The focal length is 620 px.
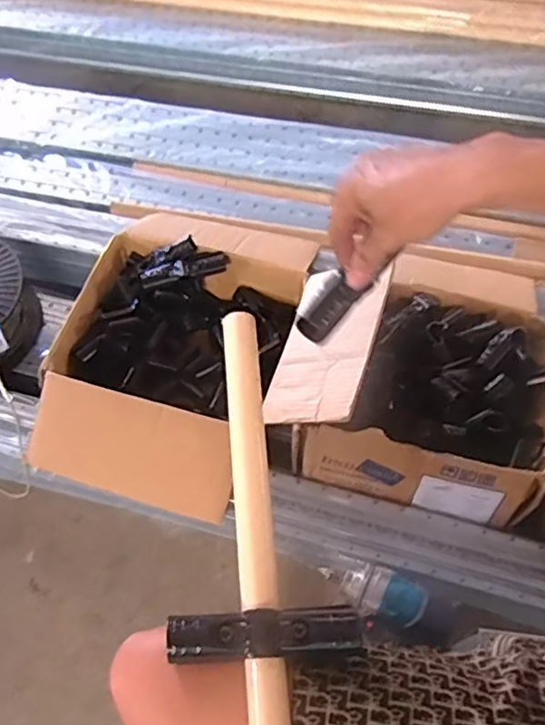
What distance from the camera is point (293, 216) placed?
3.924ft

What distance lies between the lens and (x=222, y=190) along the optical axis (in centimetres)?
122.2

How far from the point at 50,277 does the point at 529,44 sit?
43.06 inches

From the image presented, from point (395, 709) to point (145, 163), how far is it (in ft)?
3.683

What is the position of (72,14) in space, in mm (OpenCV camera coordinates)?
(-469, -794, 1510)

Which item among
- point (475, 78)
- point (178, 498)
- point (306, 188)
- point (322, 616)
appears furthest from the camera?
point (475, 78)

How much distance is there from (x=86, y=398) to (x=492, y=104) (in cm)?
109.0

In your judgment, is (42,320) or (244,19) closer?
(42,320)

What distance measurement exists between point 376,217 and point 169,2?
51.80 inches

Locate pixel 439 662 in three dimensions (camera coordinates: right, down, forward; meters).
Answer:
(0.119, 0.214, 0.424)

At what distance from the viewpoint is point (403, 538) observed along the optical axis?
0.806 metres

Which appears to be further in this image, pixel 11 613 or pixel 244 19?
pixel 244 19

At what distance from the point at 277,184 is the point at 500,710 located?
1026mm

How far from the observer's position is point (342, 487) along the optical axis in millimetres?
840

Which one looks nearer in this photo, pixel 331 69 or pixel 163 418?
pixel 163 418

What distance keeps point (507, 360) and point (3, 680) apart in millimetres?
831

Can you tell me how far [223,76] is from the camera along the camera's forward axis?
57.67 inches

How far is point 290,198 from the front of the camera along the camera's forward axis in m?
1.215

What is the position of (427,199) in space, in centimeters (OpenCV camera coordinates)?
(10.2, -10.6, 43.7)

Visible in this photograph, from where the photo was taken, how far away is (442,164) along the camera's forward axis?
0.434m

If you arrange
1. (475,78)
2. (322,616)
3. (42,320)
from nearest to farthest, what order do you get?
(322,616) < (42,320) < (475,78)

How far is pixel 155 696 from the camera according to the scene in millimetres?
414

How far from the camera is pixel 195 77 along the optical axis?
1478mm
